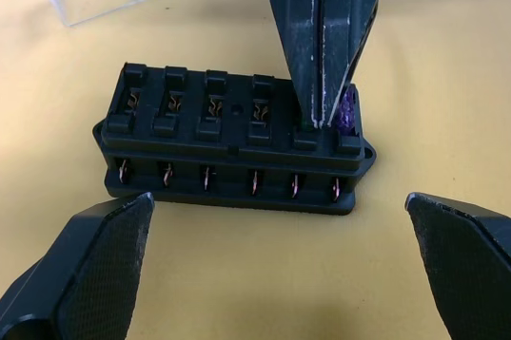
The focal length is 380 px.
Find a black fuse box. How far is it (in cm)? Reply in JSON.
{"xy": [210, 138], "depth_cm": 12.0}
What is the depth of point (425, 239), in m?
0.093
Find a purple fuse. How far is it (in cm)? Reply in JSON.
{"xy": [345, 115], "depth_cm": 12.1}
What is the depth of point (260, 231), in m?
0.134
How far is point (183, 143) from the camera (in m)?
0.121
